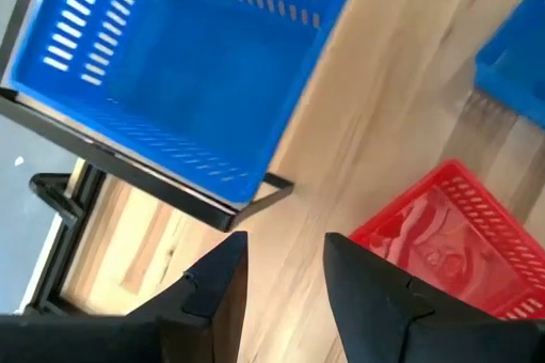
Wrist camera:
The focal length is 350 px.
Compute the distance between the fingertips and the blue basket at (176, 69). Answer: 16.9 centimetres
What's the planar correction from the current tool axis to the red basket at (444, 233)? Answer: 16.3 centimetres to the right, 9.5 centimetres down
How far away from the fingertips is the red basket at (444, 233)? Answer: 27.2 centimetres
